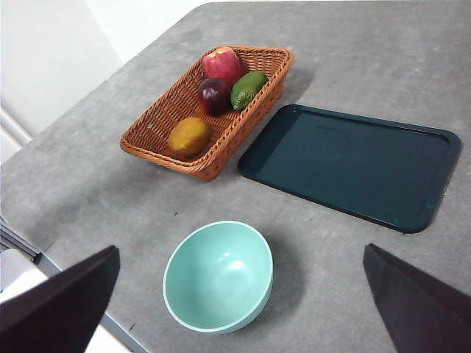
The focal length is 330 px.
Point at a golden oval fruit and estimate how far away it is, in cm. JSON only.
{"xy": [189, 136], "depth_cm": 50.8}
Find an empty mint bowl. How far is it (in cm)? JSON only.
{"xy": [218, 276], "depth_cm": 38.7}
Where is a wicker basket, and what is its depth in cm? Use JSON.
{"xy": [158, 139], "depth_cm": 57.9}
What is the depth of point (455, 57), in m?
0.528
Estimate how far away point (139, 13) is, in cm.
117.6
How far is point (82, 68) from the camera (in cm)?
136.9
